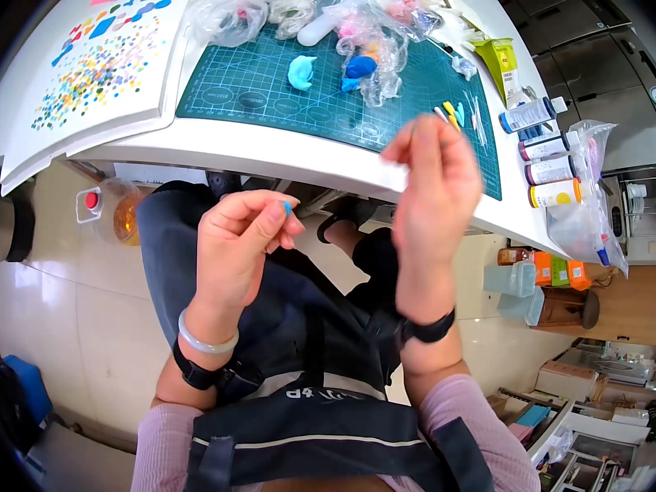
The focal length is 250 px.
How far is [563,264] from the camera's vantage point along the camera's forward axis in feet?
3.816

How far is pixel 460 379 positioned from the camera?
23.9 centimetres

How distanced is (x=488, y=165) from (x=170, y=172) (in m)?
0.883

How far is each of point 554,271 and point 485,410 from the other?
1.764 m

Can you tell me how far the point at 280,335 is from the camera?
1.215 ft

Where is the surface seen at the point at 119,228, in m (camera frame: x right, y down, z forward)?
(-0.812, -0.072, 0.731)

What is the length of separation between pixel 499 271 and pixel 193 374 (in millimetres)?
1681

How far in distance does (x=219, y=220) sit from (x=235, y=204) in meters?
0.018

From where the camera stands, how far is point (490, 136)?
13.14 inches

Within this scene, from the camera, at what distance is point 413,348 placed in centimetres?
26.9

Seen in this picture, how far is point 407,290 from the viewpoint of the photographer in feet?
0.746

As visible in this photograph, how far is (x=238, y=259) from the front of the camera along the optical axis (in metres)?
0.177

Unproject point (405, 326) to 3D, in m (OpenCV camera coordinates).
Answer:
(0.081, 0.084, 0.246)

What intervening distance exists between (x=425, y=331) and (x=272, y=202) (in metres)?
0.198

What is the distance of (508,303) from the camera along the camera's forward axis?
1.608 m

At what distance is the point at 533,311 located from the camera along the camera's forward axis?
53.09 inches

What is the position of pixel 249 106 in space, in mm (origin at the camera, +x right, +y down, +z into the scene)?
(-74, -128, 199)
